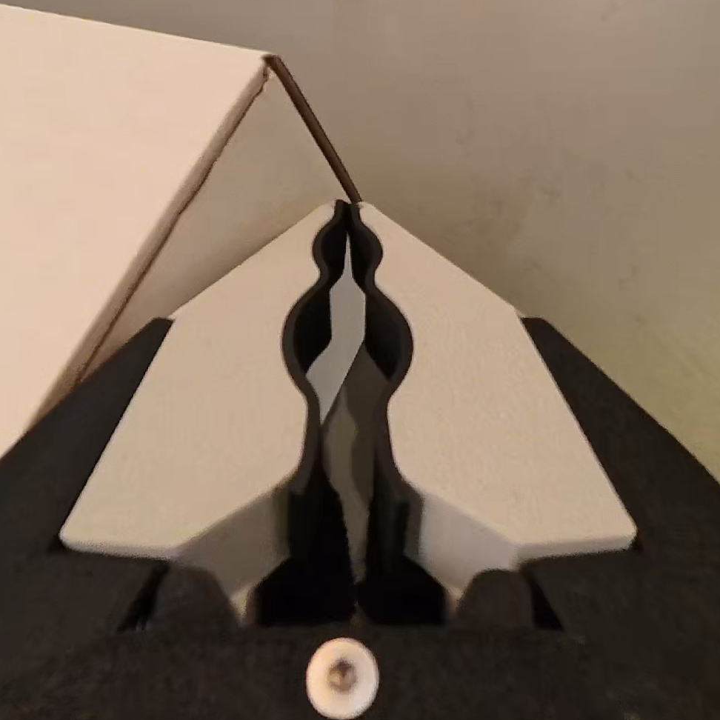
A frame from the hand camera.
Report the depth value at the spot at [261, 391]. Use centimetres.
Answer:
I'd estimate 8.4cm.
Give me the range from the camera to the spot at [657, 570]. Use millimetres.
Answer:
About 66mm from the camera.
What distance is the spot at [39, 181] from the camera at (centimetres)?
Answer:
The depth is 11.3cm.
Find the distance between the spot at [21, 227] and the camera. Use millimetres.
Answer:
Approximately 111mm.
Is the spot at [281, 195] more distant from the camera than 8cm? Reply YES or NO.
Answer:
YES
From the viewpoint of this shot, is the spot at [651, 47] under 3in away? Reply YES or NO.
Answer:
NO
